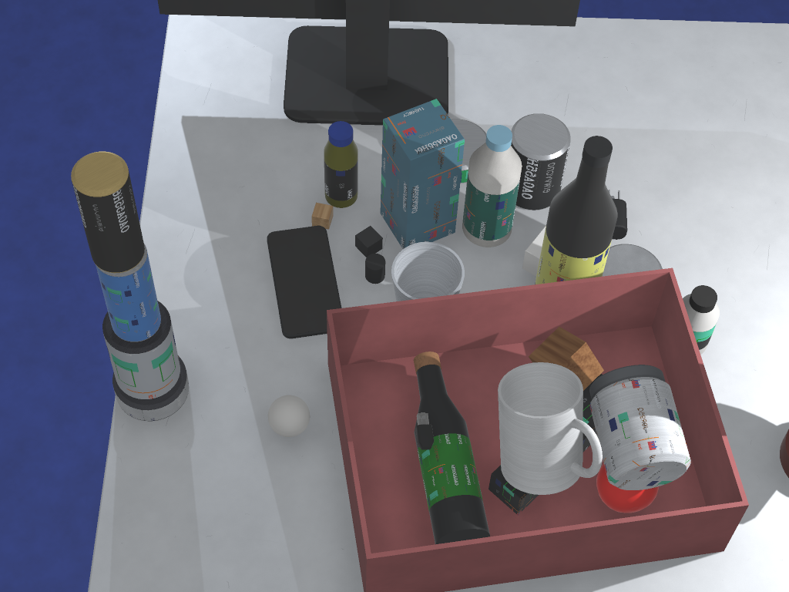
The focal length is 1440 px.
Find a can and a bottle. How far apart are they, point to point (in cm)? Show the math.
Can: at (132, 301), depth ≈ 147.9 cm
Bottle: at (580, 221), depth ≈ 157.5 cm
Offset across the image ≈ 48.1 cm
Depth offset = 157.5 − 147.9 = 9.6 cm
Total distance = √(offset across the image² + depth offset²) = √(48.1² + 9.6²) = 49.0 cm
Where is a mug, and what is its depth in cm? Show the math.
Location: (544, 440)
Edges: (547, 363), (553, 493)
Span in pixels = √((553 − 547)² + (493 − 363)²) = 130 px
Actual span ≈ 13.9 cm
Distance = focal length × actual span / span in pixels = 1440 × 13.9 / 130 = 154.0 cm
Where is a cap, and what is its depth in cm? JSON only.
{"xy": [374, 268], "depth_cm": 174.7}
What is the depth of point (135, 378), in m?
1.591
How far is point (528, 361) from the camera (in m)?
1.712
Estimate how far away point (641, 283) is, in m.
1.656
